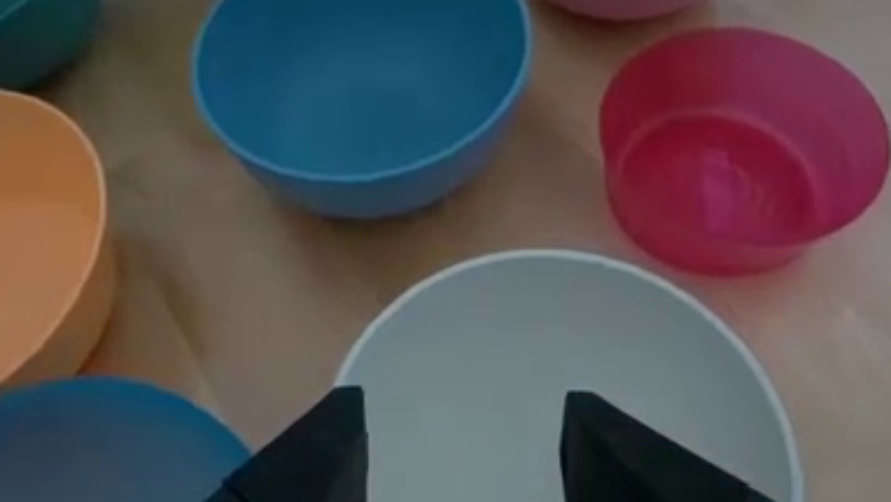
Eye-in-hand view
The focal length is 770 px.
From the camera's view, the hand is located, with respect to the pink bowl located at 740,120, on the left.
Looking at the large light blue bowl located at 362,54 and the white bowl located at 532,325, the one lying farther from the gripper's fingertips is the large light blue bowl.
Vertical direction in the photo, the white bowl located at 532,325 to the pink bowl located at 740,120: up.
